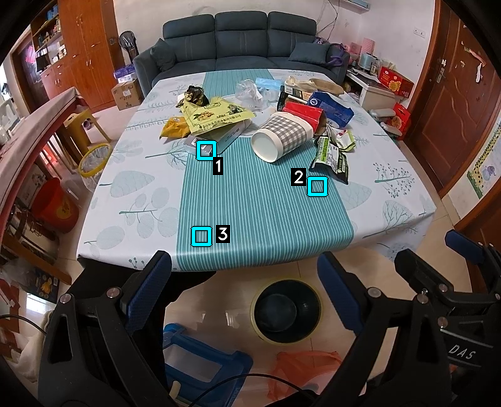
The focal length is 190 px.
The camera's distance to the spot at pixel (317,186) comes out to 31.1 cm.
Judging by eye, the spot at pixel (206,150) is 32.9 cm from the camera.
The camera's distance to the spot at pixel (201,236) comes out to 25.3 cm.
